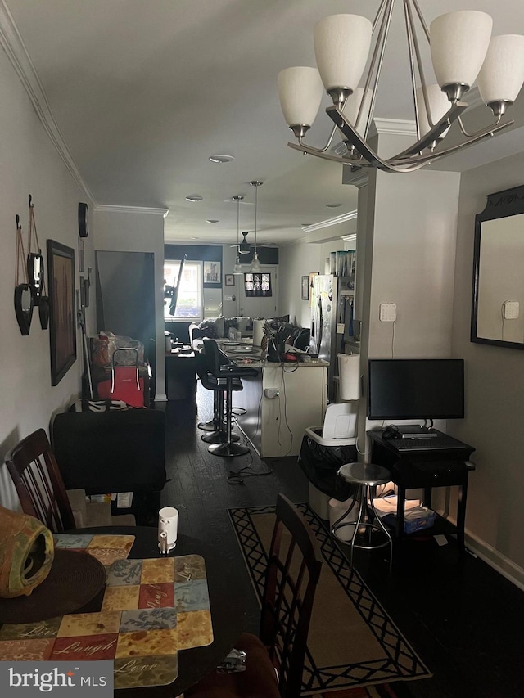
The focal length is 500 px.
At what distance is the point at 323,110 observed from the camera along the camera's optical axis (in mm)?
2734

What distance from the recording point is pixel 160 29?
6.36 feet

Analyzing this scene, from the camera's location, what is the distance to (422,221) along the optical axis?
3059 millimetres

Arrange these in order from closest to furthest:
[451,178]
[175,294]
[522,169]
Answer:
[522,169] < [451,178] < [175,294]

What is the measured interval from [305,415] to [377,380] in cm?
180

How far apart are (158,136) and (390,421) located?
241cm

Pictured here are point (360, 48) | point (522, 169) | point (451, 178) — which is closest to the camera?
point (360, 48)

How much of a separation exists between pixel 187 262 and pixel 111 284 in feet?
17.0

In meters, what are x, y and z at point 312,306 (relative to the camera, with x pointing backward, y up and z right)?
(-8.84, 0.76, 0.90)

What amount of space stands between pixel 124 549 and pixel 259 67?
2.08 m

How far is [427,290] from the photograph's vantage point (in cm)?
312

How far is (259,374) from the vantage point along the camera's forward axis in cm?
467

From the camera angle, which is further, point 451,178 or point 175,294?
point 175,294

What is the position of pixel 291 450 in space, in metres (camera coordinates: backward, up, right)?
(-4.70, -0.96, 0.28)

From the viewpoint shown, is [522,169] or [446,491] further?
[446,491]

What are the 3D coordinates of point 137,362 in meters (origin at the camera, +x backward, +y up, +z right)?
(-5.00, -0.13, -1.25)

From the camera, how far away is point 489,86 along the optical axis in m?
1.30

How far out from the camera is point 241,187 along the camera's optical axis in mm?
4969

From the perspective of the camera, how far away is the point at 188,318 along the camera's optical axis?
37.2 feet

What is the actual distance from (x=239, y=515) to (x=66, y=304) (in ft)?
6.28

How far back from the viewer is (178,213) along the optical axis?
691 cm

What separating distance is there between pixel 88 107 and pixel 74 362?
1896 millimetres
